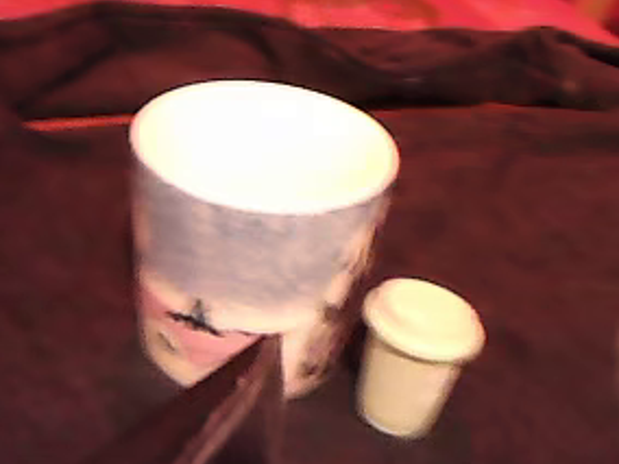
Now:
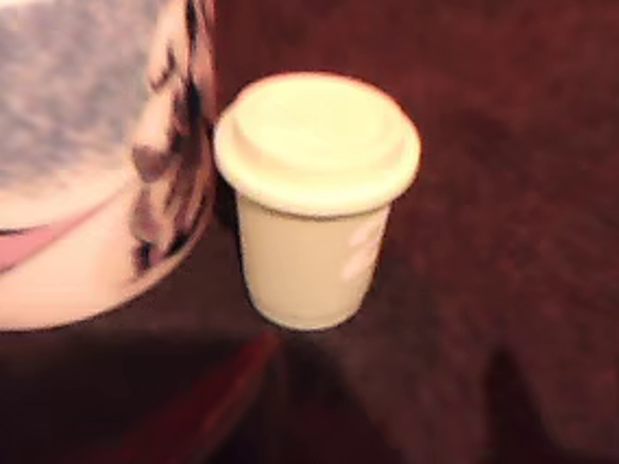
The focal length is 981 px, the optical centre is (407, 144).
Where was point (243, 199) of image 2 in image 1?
[374, 339]
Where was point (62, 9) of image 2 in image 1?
[322, 220]
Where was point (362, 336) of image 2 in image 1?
[423, 444]
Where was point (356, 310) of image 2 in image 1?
[419, 428]
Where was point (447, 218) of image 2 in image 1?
[485, 391]
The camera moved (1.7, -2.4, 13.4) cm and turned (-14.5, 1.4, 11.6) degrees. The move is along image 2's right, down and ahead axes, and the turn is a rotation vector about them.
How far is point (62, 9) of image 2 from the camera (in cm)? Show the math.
Same point in image 1: (322, 220)
Lens distortion: small
With the camera's turn undone = (322, 220) rotated by (14.5, -1.4, -11.6) degrees = (289, -10)
Parallax in x = 289 - 62 = 227 px
Pixels from centre = 289 - 407 = -118 px
Depth = (focal length * move right - pixels from centre * move ahead) / parallax = (981 * 1.7 - (-118) * 13.4) / 227 = (1667.7 - (-1581.2)) / 227 = 3248.9 / 227 = 14.3 cm
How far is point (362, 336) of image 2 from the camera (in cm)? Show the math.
Same point in image 1: (423, 444)
Lens distortion: small
With the camera's turn undone = (423, 444) rotated by (14.5, -1.4, -11.6) degrees = (432, 182)
Parallax in y = 182 - 336 = -154 px
Pixels from centre = 182 - 144 = 38 px
Depth = (focal length * move down - pixels from centre * move ahead) / parallax = (981 * (-2.4) - 38 * 13.4) / (-154) = (-2354.4 - 509.2) / (-154) = -2863.6 / (-154) = 18.6 cm
